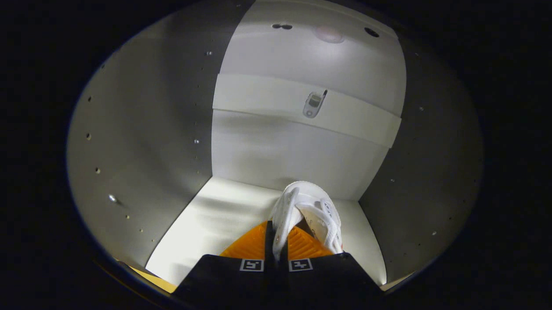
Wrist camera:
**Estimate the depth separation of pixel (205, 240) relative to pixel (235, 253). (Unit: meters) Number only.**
0.056

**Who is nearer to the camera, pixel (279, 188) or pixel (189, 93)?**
pixel (189, 93)

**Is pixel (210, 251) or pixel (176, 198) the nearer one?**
pixel (210, 251)

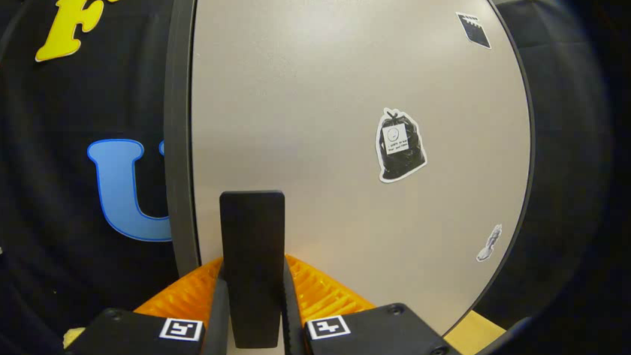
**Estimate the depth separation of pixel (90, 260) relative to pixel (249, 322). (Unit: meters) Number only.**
0.296

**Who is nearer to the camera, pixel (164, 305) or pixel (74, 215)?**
pixel (164, 305)

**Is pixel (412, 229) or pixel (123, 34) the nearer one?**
pixel (412, 229)

